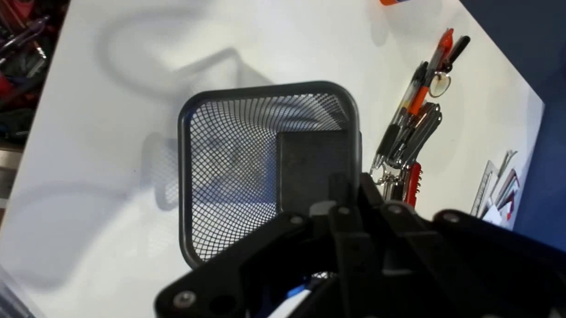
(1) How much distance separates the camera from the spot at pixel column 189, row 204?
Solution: Approximately 22.7 centimeters
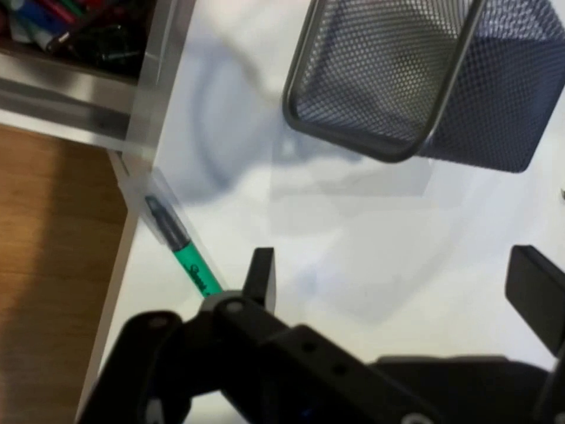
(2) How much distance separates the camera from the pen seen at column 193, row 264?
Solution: Approximately 22.3 centimeters
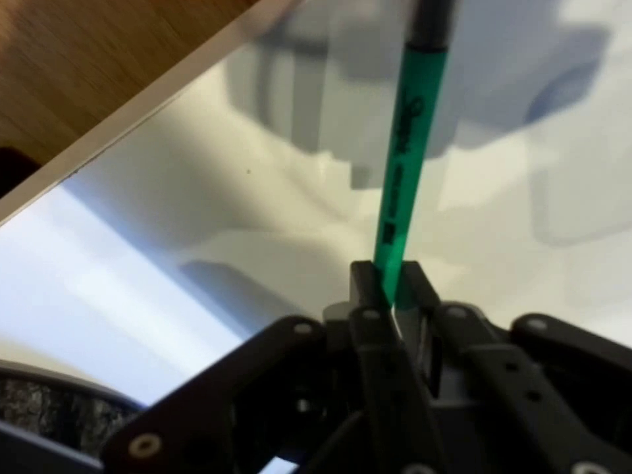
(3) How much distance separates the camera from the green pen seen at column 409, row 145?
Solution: Approximately 12.0 centimeters
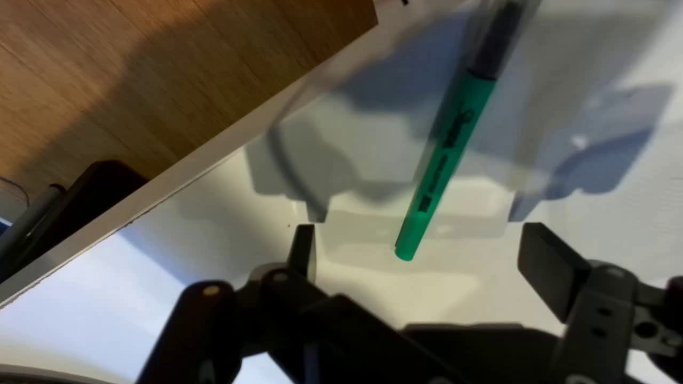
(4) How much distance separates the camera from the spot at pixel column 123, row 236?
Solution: Approximately 18.1 centimeters
